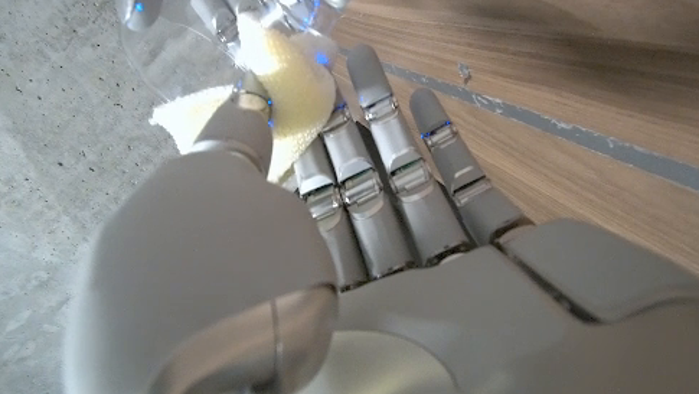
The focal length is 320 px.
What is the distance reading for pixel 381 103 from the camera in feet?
0.428

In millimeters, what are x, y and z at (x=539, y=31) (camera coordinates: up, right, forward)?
(90, 112, 188)

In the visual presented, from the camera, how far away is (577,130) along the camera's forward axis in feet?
0.720

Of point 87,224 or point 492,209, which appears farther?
point 87,224

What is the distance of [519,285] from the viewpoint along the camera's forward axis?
0.064 meters

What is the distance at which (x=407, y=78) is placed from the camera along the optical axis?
37.7 cm

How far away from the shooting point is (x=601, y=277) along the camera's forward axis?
0.061 m

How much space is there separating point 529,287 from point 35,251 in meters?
1.031

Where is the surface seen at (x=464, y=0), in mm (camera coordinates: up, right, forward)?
(124, 79, 220)

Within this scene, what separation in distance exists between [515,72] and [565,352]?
8.71 inches

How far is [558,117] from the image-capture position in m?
0.226

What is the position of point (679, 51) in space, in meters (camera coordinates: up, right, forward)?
(0.058, 0.143, 0.139)

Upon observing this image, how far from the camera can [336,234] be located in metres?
0.116

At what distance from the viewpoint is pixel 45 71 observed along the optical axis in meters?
0.619

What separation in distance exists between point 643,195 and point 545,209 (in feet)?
0.393

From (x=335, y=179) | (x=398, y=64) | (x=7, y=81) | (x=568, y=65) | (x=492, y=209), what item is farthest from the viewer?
(x=7, y=81)

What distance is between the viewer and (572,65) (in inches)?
7.39

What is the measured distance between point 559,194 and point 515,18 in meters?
0.162

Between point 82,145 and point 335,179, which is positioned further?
point 82,145

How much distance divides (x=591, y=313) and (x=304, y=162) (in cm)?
10.0

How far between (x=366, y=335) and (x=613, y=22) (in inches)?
7.19

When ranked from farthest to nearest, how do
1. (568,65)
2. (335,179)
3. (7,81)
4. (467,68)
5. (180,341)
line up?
(7,81), (467,68), (568,65), (335,179), (180,341)

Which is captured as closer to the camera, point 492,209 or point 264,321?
point 264,321
